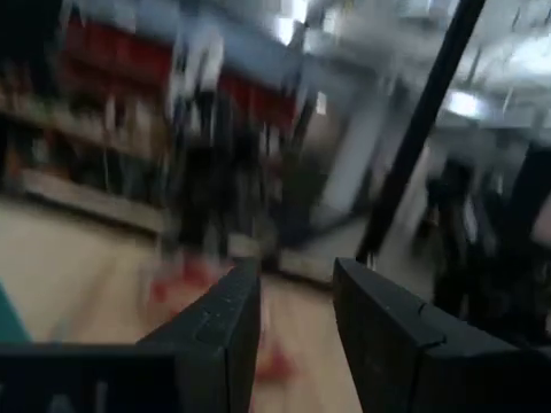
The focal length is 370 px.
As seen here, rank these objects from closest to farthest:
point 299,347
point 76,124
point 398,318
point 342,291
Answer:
point 398,318 < point 342,291 < point 299,347 < point 76,124

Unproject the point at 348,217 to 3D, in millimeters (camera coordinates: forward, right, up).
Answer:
(775, 150, -23)

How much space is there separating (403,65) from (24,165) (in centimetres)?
332.3

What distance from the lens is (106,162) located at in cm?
287.3

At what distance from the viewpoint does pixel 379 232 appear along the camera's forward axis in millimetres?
756

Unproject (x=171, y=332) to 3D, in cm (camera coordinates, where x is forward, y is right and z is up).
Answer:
(6.3, -1.8, -2.1)

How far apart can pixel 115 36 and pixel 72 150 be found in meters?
1.146

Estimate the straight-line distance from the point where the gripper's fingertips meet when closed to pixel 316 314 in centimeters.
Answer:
59.4

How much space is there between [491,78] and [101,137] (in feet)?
10.834

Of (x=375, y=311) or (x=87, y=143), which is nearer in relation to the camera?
(x=375, y=311)

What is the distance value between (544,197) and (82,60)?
3702mm

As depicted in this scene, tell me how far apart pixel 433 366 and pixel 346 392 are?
47.6 centimetres

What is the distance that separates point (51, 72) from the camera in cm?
302.6

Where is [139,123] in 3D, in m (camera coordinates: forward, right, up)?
(2.832, -1.048, 0.640)

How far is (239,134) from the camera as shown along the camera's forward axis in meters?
0.577

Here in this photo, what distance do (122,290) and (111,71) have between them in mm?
3128

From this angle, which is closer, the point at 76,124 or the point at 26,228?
the point at 26,228

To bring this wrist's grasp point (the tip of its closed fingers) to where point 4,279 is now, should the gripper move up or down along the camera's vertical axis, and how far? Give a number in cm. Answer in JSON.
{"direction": "down", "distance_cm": 6.8}

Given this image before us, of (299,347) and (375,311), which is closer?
(375,311)

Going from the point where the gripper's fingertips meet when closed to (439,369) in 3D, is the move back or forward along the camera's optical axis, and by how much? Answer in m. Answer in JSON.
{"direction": "back", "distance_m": 0.055}

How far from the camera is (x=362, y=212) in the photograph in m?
0.766

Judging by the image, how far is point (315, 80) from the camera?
139.84 inches

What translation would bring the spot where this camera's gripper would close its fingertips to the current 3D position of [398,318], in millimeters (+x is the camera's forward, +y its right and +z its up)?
(-41, 15, 0)

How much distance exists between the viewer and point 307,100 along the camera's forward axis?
11.678ft

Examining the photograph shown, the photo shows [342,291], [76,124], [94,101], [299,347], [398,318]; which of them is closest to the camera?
[398,318]

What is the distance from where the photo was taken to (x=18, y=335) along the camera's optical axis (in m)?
0.283

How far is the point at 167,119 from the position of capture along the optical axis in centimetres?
287.0
